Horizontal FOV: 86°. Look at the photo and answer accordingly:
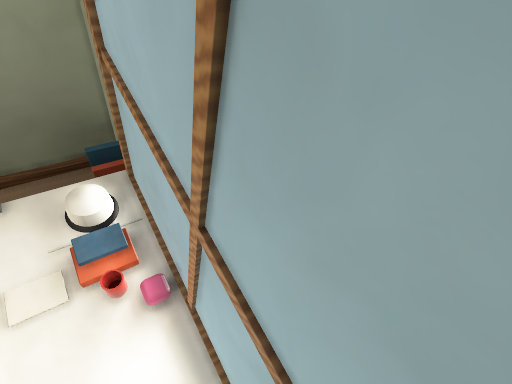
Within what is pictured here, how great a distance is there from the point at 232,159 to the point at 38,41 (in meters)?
2.099

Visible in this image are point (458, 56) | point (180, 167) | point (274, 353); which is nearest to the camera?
point (458, 56)

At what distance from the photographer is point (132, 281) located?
4.400ft

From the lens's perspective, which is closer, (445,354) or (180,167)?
(445,354)

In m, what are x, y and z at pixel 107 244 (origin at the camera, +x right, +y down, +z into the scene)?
(-0.716, 0.253, 1.328)

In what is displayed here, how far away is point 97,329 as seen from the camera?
3.925 feet

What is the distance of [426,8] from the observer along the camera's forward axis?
154 mm

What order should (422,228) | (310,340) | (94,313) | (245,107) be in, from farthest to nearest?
1. (94,313)
2. (310,340)
3. (245,107)
4. (422,228)

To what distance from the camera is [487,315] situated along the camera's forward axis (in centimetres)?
18.1

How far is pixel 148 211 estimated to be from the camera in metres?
1.559

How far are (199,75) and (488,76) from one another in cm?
33.4

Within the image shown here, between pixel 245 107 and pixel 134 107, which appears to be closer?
pixel 245 107

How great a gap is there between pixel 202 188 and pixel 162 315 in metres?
0.984

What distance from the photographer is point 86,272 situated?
126.7 centimetres

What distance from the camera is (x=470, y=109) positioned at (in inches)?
5.99

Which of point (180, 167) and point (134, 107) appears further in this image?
point (134, 107)

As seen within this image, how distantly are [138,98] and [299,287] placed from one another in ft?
2.513

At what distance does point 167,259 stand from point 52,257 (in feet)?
1.759

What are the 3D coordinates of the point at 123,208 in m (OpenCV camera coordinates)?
(-0.751, 0.094, 1.561)

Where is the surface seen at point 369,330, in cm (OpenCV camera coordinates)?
(11.8, 14.4, 28.6)

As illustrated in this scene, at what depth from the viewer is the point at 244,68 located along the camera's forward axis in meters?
0.322

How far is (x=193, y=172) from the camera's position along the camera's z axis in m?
0.563

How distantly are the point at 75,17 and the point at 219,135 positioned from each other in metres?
2.001
